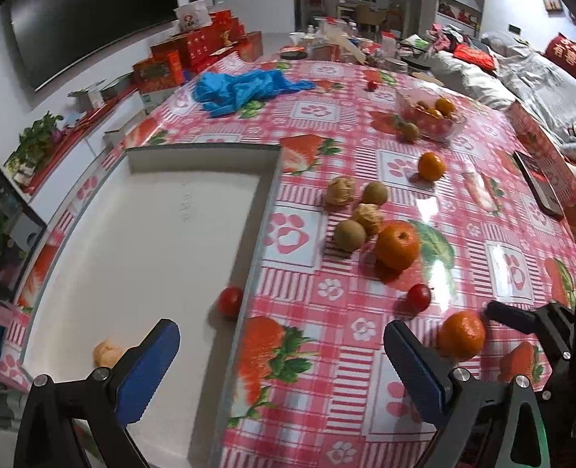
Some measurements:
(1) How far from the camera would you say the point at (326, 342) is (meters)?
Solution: 0.164
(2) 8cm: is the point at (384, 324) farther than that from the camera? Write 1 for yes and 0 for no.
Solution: 1
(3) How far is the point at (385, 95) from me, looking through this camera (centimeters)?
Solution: 41.3
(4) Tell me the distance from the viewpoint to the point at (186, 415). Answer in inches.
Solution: 5.1
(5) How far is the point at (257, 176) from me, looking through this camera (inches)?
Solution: 10.2
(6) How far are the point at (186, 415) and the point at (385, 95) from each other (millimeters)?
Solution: 559
